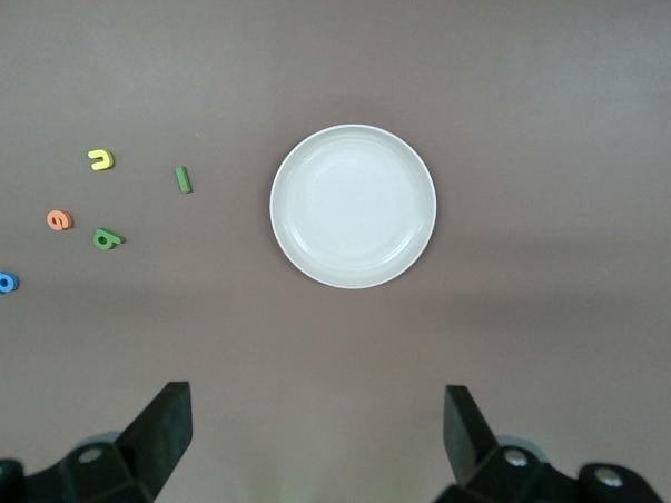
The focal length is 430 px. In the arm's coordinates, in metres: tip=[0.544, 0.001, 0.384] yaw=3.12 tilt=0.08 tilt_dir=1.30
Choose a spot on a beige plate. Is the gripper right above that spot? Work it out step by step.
Beige plate: pixel (353, 206)
Spot straight below the gripper: (344, 226)
Error right in the picture ≈ 0.011 m
Error up in the picture ≈ 0.025 m
Picture right, in the arm's axes = (cos(yaw), sin(yaw)) = (cos(3.12), sin(3.12)) = (-1.000, 0.022)
Picture up, in the arm's axes = (-sin(yaw), cos(yaw)) = (-0.022, -1.000)
Move = error right × picture right + error up × picture up = 0.011 × (-1.000, 0.022) + 0.025 × (-0.022, -1.000) = (-0.012, -0.025) m
Target = tip + move = (0.544, 0.001) + (-0.012, -0.025) = (0.532, -0.024) m
Distance to move = √((-0.012)² + (-0.025)²) = 0.028 m
Lined up (within 0.02 m)? 0.028 ≥ 0.02, so no
